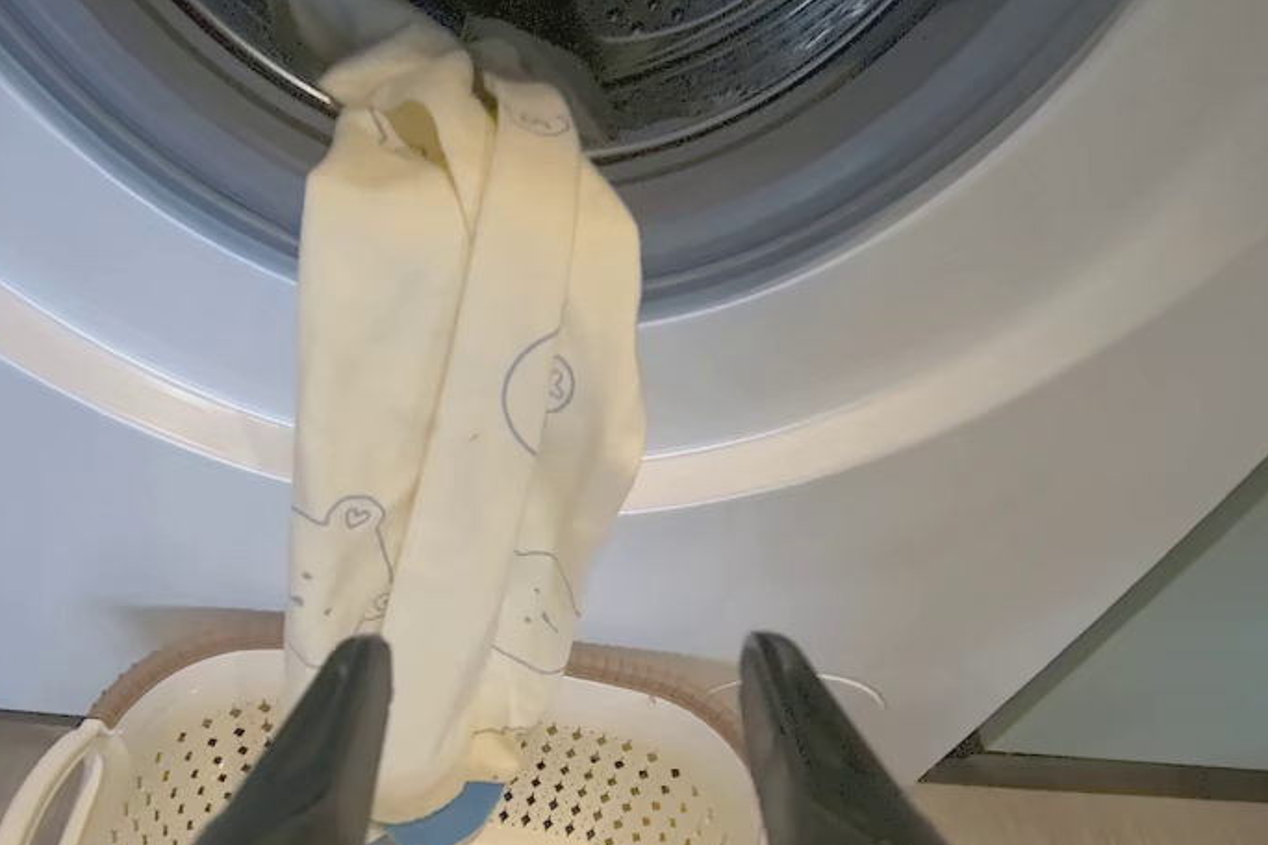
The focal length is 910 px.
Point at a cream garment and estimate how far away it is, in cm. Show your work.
Pixel: (469, 432)
Edge pixels: (300, 414), (642, 428)
Span in the image = sqrt((642 - 300)^2 + (428 - 414)^2) = 342 px
True span: about 11.2 cm
Distance from the camera = focal length * true span / span in the image = 910 * 11.2 / 342 = 29.8 cm
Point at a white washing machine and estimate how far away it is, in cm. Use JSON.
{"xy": [1055, 178], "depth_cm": 26.1}
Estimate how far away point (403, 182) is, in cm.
27.3
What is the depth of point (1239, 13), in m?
0.224
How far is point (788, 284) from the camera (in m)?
0.292
